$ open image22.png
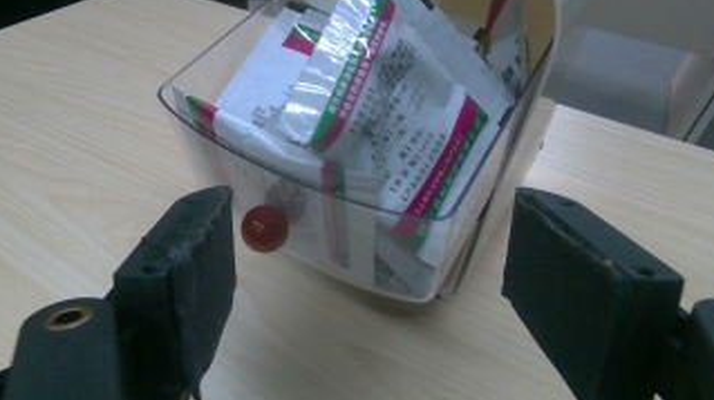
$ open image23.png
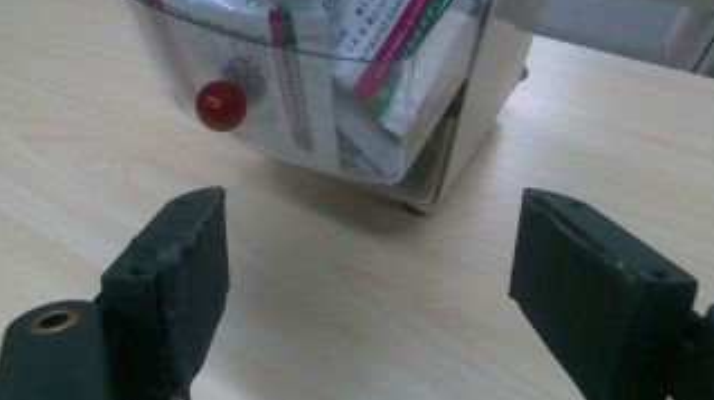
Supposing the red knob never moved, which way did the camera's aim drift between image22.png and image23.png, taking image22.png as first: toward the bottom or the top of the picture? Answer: the bottom
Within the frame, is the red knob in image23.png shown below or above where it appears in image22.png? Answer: above
